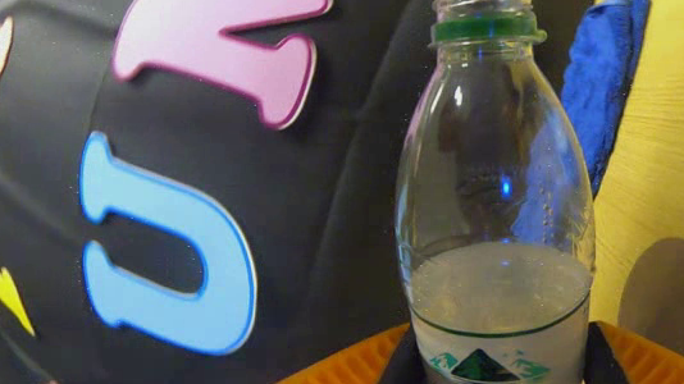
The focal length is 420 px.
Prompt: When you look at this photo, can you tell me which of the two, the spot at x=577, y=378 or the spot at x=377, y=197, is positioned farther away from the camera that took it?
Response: spot at x=377, y=197

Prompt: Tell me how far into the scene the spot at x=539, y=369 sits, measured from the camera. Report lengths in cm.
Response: 9.9

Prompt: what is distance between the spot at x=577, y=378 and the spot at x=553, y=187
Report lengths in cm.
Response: 7.6

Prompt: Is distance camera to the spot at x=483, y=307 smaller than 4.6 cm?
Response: no

